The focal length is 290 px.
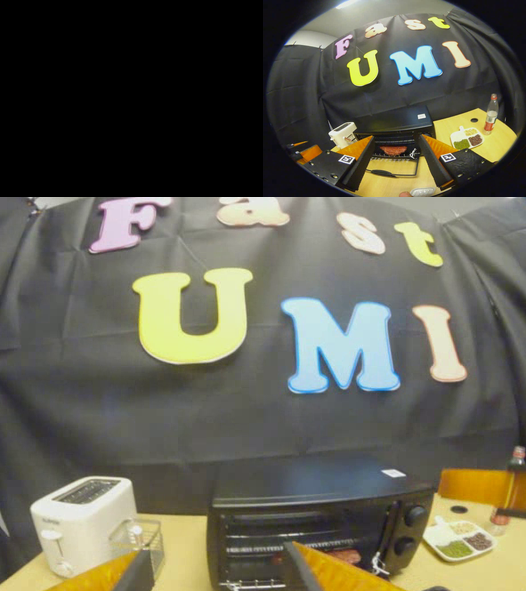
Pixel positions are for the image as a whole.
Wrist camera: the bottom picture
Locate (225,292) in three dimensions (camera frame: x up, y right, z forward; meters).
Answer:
(0.345, -0.098, 0.795)

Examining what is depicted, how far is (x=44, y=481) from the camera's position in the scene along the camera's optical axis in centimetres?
63.0

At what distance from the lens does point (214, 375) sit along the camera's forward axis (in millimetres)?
758

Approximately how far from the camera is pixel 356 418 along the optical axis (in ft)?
2.645

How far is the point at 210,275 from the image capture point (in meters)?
0.799

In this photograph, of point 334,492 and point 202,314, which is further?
point 202,314

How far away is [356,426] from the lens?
80.4 cm

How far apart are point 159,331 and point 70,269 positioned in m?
0.466

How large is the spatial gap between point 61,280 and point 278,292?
72.6cm

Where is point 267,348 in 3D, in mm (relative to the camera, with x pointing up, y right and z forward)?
(144, 15, 792)

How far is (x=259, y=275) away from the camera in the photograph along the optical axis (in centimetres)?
83.1

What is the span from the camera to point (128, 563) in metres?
0.105

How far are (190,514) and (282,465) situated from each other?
365 mm

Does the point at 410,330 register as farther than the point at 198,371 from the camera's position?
Yes

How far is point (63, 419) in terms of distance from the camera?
664mm

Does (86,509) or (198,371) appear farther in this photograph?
(198,371)

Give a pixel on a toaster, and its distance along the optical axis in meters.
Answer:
[82, 523], 0.337 meters

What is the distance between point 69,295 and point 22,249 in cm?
42.0
